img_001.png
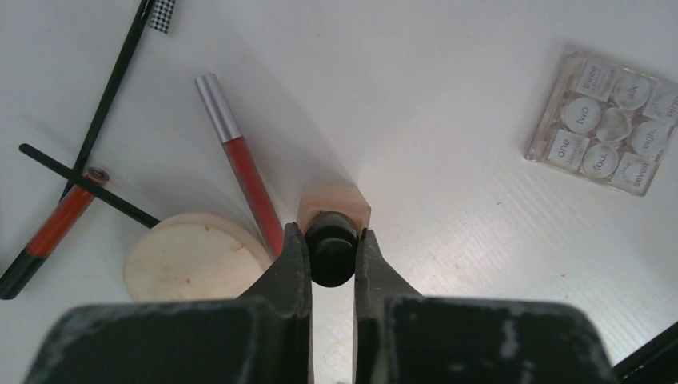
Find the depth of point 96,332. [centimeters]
Looks like 3 cm.
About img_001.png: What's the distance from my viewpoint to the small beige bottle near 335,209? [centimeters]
Its depth is about 15 cm.
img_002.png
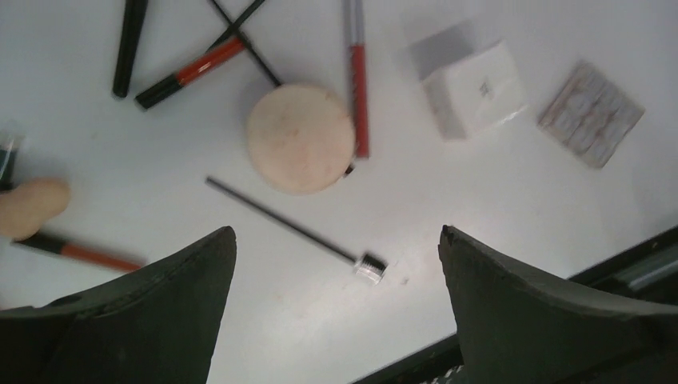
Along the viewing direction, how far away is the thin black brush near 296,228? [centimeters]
The camera is 30 cm from the thin black brush near 296,228.
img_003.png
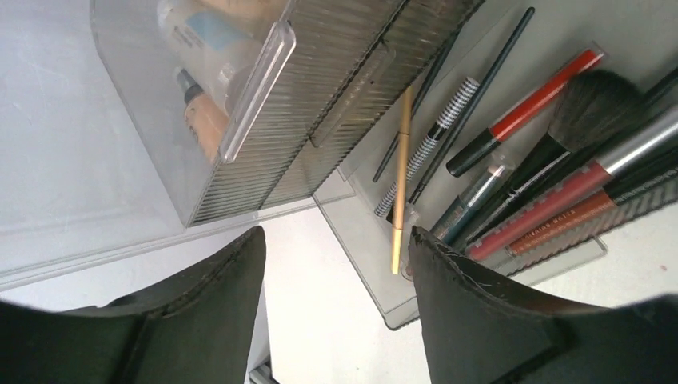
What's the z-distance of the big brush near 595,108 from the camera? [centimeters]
It's 17 cm away.
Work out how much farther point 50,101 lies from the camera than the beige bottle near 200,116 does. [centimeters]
I'd say 15 cm.
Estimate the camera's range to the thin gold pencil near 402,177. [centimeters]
Maybe 26 cm.
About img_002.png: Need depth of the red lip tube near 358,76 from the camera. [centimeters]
28 cm, roughly.
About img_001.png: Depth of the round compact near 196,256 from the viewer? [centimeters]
Estimated at 20 cm.
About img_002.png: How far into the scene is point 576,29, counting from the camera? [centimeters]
I'd say 30 cm.
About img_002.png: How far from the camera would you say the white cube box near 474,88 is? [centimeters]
The depth is 25 cm.
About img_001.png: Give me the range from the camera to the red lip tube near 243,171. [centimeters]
The depth is 20 cm.
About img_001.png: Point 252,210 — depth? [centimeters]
It's about 21 cm away.
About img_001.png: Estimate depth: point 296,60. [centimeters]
20 cm or so.
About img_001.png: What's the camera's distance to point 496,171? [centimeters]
It's roughly 21 cm from the lens.
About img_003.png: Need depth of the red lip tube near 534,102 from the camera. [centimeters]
Maybe 19 cm.
